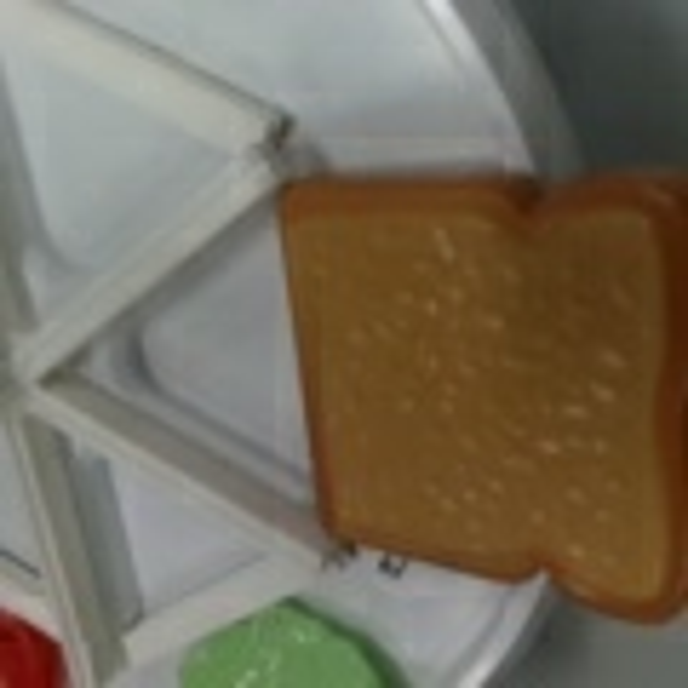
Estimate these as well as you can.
Operator: Checking: how far is pixel (289,495) from pixel (192,495), in m?
Robot: 0.022
Operator: how far away is pixel (656,467) from the camera in this shot
(in m)
Robot: 0.149
Operator: How far is pixel (656,467) from pixel (650,507), in m?
Robot: 0.008
Operator: Work out how far pixel (495,358) is from pixel (501,323). (in m)
Robot: 0.007
Operator: From where the camera sits, does pixel (289,495) lie nearer than pixel (650,507)? (Y/N)
Robot: N
Operator: How far from the camera would you say pixel (501,323) is, in m?
Robot: 0.155
Operator: Estimate the distance between the camera and pixel (192,495). (in m)
Robot: 0.201
Operator: Work out which of pixel (94,323) and pixel (495,358) is closer to the camera.
Robot: pixel (495,358)
